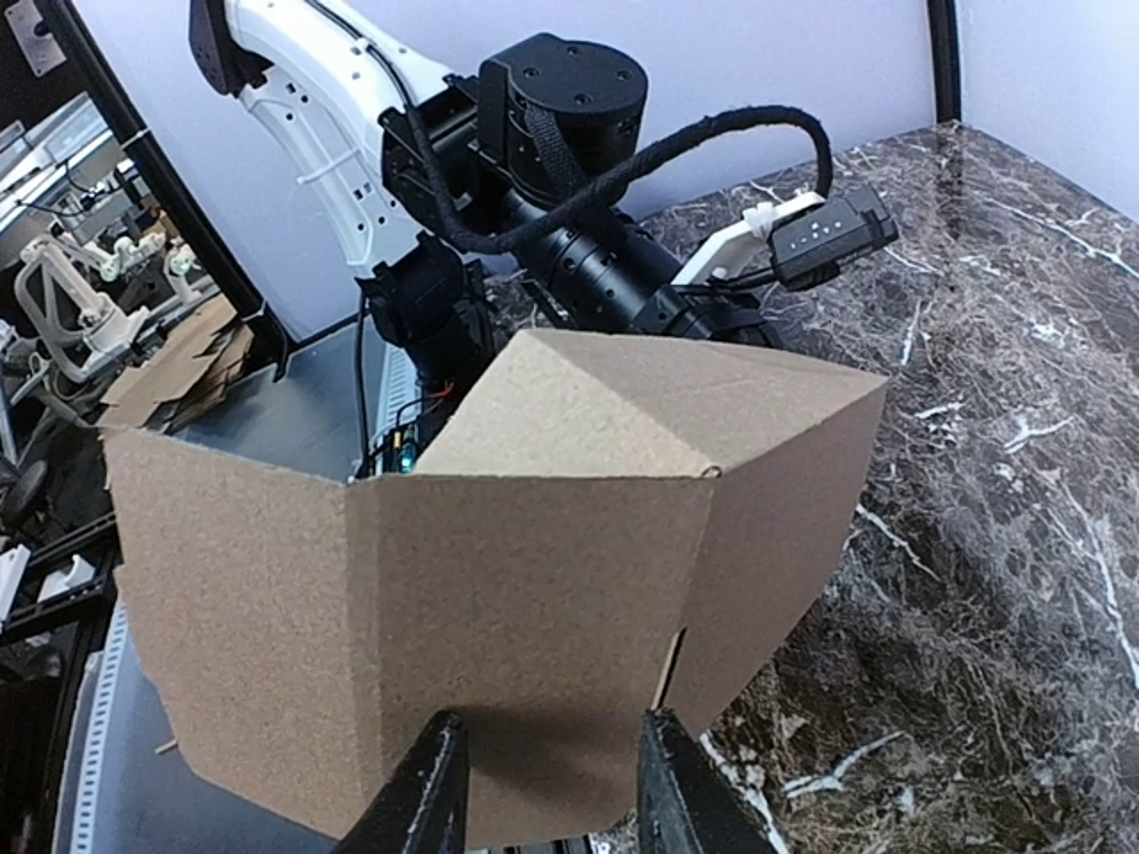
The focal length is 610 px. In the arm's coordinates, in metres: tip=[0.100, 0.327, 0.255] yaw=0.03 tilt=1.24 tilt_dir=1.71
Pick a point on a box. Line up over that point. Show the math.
Box: at (534, 605)
Where the gripper would land: (579, 756)
Error right in the image: about 0.003 m
Error up in the image: about 0.017 m
Image right, in the arm's axes = (cos(yaw), sin(yaw)) = (cos(0.03), sin(0.03)) = (1.000, 0.030)
Image up, in the arm's axes = (-sin(yaw), cos(yaw)) = (-0.030, 1.000)
Move = error right * image right + error up * image up = 0.003 * (1.000, 0.030) + 0.017 * (-0.030, 1.000) = (0.002, 0.017) m
New position = tip + move = (0.100, 0.327) + (0.002, 0.017) = (0.102, 0.344) m
Length of the move = sqrt(0.002^2 + 0.017^2) = 0.017 m
Lined up before moving (within 0.02 m)? 0.017 < 0.02, so yes
